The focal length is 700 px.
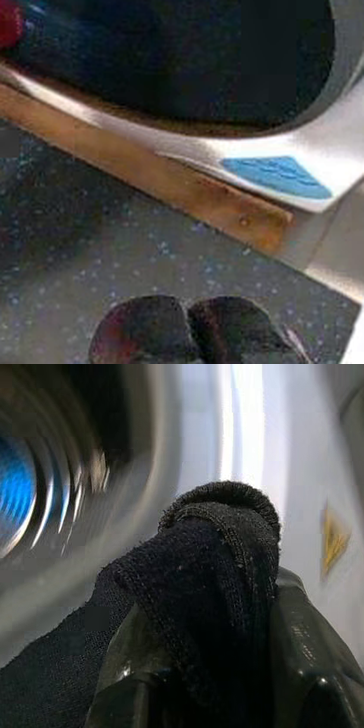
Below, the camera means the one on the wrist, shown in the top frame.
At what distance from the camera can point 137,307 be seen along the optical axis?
0.09 meters

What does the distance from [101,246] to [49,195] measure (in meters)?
0.07

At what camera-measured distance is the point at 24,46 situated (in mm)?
667

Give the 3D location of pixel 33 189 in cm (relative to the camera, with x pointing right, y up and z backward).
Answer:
(-15.0, -0.7, -69.3)

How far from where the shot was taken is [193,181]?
770mm

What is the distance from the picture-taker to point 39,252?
67.6 cm

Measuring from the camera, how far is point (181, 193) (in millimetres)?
766

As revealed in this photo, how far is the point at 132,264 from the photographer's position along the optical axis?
67.6cm

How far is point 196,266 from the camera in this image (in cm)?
67.8

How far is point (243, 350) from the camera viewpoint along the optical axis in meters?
0.07

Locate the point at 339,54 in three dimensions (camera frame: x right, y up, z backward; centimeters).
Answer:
(8.2, 6.7, -39.9)

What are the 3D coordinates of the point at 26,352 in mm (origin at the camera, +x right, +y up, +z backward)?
(-149, -164, -649)

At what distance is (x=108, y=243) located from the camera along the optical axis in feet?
2.23
